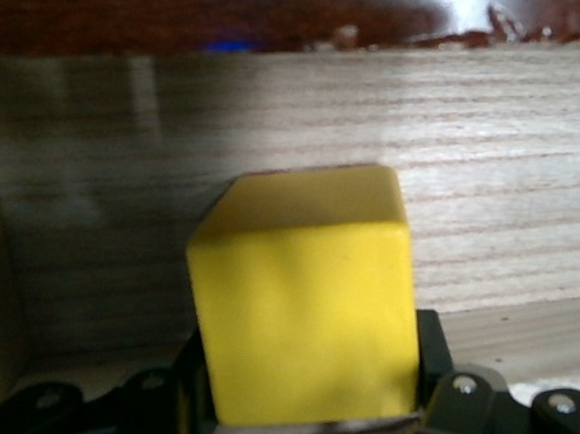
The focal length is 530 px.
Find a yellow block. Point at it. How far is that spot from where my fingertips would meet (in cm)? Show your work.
Where the fingertips would meet: pixel (327, 337), depth ≈ 16.4 cm
Yellow block: pixel (302, 285), depth ≈ 11.7 cm
Forward = object depth − fingertip depth = 11.7 − 16.4 = -4.7 cm
Right of the fingertips ≈ -0.3 cm
Down from the fingertips ≈ -2.9 cm
Straight-line distance = √(forward² + right² + down²) = √((-4.7)² + (-0.3)² + (-2.9)²) = 5.5 cm
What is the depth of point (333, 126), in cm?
16.3
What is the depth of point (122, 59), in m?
0.148
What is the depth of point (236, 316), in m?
0.118
